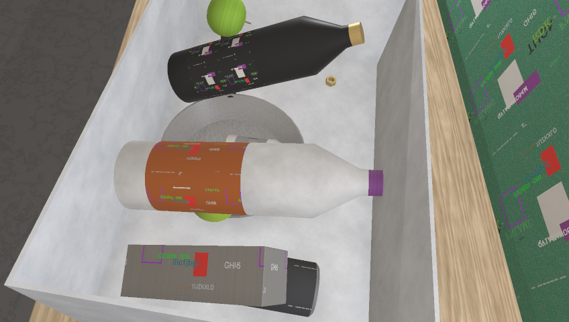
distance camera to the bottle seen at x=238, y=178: 17.3 inches
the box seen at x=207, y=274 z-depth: 18.1 inches
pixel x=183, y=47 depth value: 29.7 inches
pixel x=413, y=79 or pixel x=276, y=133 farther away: pixel x=276, y=133
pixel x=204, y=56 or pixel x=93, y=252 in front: pixel x=93, y=252
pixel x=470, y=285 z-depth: 24.8 inches
